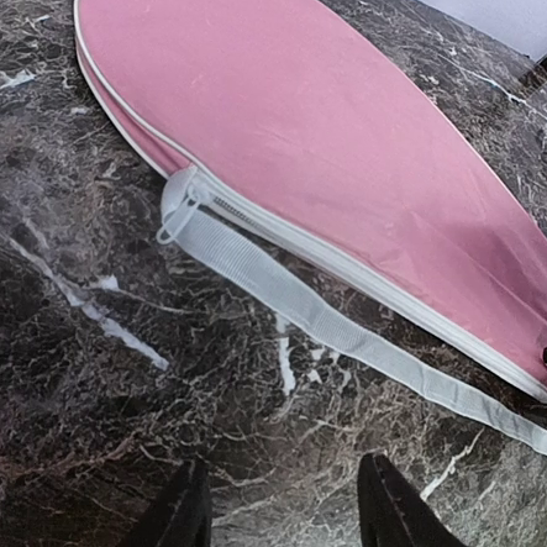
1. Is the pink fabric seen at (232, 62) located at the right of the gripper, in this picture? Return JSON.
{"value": false}
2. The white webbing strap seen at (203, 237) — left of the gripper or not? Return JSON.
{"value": true}
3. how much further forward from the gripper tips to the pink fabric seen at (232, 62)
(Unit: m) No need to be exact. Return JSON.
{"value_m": 0.20}
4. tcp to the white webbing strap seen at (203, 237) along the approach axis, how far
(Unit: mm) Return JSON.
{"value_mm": 113}
